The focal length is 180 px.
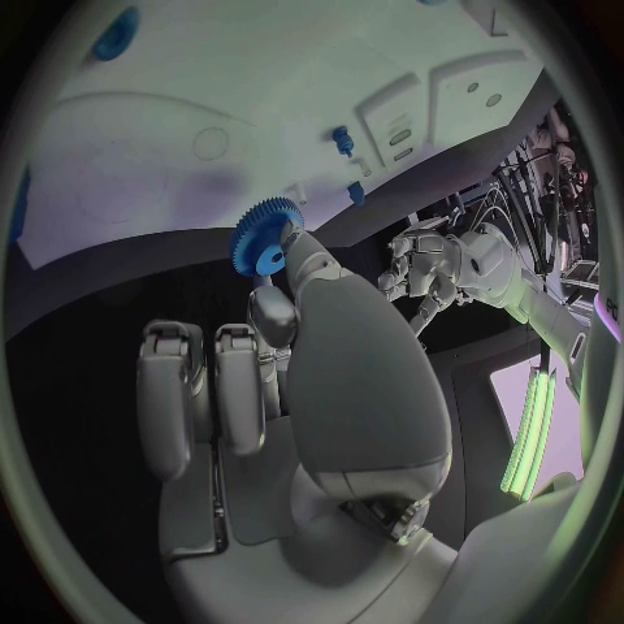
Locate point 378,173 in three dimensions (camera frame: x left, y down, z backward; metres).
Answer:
(-0.100, -0.154, -0.203)

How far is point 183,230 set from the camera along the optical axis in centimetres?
15.0

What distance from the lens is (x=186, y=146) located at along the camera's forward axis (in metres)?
0.072

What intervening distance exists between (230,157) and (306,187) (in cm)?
10.2

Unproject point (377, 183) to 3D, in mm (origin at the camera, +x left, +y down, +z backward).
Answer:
(-110, -159, -232)

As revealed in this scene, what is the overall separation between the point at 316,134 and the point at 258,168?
52 millimetres

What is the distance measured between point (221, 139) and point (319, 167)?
0.335 ft

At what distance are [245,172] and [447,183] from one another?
0.495m

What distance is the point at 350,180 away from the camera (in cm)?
20.0

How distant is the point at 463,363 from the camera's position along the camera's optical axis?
1909 mm

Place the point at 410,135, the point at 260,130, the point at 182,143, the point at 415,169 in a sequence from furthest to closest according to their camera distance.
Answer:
the point at 415,169 → the point at 410,135 → the point at 260,130 → the point at 182,143

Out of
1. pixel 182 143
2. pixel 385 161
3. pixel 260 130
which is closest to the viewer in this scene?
pixel 182 143

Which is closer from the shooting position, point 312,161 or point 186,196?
point 186,196

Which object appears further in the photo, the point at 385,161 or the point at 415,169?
the point at 415,169

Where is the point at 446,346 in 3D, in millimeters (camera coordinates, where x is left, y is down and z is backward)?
(-2397, 473, -2434)

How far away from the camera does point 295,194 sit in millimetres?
185

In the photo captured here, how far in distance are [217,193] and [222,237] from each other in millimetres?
90

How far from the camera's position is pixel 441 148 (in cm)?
16.0

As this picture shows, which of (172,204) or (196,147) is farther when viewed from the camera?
(172,204)

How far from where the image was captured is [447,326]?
7.807 ft

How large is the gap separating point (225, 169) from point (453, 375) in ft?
9.433

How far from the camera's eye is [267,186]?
0.498 feet

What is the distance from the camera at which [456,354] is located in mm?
2162
